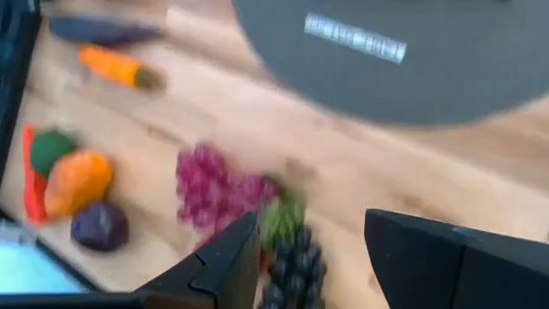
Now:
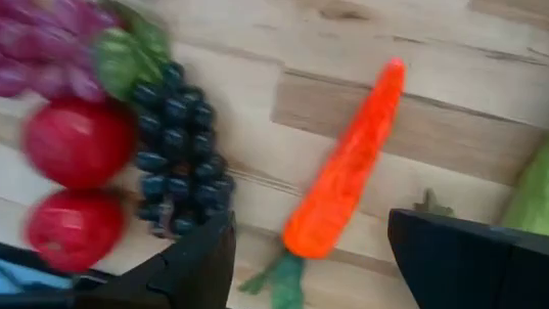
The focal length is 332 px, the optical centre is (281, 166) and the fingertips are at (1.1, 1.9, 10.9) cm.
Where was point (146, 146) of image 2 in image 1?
[275, 287]
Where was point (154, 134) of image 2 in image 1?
[282, 279]
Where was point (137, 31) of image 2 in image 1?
[286, 200]
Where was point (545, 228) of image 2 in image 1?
out of view
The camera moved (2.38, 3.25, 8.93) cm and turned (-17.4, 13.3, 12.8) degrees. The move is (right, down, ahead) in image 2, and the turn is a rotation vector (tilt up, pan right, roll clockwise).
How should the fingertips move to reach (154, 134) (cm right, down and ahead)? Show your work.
In image 1: (282, 279)
Lens distortion: small
Without the rotation = (282, 279) rotated by (17.4, -13.3, -12.8) degrees = (219, 181)
Parallax in x = 219 - 154 = 65 px
Pixels from centre = 219 - 281 = -62 px
Depth = (focal length * move right - pixels from centre * move ahead) / parallax = (332 * 2.38 - (-62) * 8.93) / 65 = (790.16 - (-553.66)) / 65 = 1343.82 / 65 = 20.7 cm
Right of the camera = (x - centre x) * depth / focal length = (154 - 281) * 20.7 / 332 = -7.9 cm
Down from the camera = (y - centre y) * depth / focal length = (134 - 166) * 20.7 / 332 = -2.0 cm
From the fingertips = (right, down, depth) - fingertips = (-7.9, -2.0, 20.7) - (1.1, 1.9, 10.9) = (-9.0, -3.9, 9.8) cm
Between the fingers? no
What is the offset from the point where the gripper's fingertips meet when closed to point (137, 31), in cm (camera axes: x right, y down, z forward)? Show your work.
In image 1: (286, 200)
Lens distortion: small
Without the rotation = (286, 200) rotated by (17.4, -13.3, -12.8) degrees = (203, 105)
Parallax in y = 105 - 31 = 74 px
Pixels from centre = 105 - 166 = -61 px
Depth = (focal length * move down - pixels from centre * move ahead) / parallax = (332 * 3.25 - (-61) * 8.93) / 74 = (1079 - (-544.73)) / 74 = 1623.73 / 74 = 21.9 cm
Right of the camera = (x - centre x) * depth / focal length = (137 - 281) * 21.9 / 332 = -9.5 cm
Down from the camera = (y - centre y) * depth / focal length = (31 - 166) * 21.9 / 332 = -8.9 cm
From the fingertips = (right, down, depth) - fingertips = (-9.5, -8.9, 21.9) - (1.1, 1.9, 10.9) = (-10.6, -10.8, 11.0) cm
Between the fingers? no
